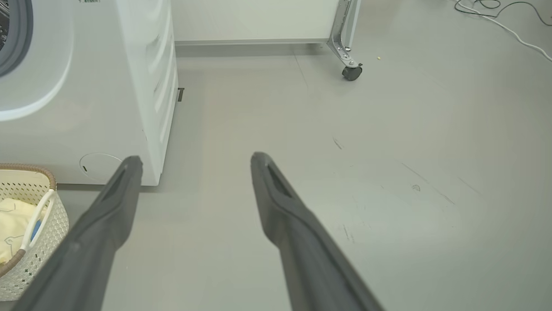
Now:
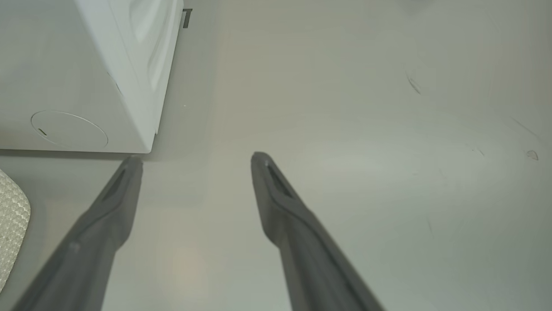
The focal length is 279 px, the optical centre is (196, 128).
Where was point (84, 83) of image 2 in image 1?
[126, 134]
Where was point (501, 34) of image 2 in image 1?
[399, 109]
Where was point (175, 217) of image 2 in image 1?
[175, 231]
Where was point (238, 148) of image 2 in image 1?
[218, 184]
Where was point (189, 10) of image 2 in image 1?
[182, 89]
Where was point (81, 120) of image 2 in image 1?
[116, 160]
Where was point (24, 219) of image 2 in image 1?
[65, 231]
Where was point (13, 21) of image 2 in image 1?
[97, 99]
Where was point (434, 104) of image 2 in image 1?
[350, 156]
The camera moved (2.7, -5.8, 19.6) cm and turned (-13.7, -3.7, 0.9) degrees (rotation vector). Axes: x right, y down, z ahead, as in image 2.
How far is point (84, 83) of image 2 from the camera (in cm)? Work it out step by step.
Same point in image 1: (126, 134)
Lens distortion: small
Corrected for the turn = (126, 134) rotated by (13.7, 3.7, -0.9) degrees = (143, 68)
Disparity in x = 143 - 84 = 59 px
Pixels from centre = 143 - 196 = -53 px
Depth = (focal length * move right - pixels from centre * move ahead) / disparity = (279 * 2.7 - (-53) * 19.6) / 59 = (753.3 - (-1038.8)) / 59 = 1792.1 / 59 = 30.4 cm
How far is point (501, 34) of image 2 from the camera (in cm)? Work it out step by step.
Same point in image 1: (399, 109)
Lens distortion: too large to triangulate
Depth by eye: about 52.1 cm
